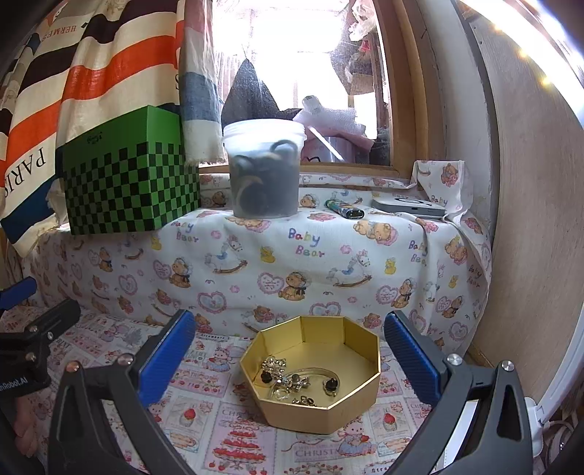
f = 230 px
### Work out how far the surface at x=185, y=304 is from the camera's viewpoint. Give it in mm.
245

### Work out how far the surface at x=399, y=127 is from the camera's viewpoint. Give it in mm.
319

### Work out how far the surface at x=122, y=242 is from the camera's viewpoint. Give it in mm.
223

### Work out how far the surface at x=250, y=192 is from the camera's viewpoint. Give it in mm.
225

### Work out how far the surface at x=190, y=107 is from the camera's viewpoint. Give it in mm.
205

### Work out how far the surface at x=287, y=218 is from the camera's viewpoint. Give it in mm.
230

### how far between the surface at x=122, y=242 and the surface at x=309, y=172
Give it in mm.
287

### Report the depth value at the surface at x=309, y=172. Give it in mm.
333

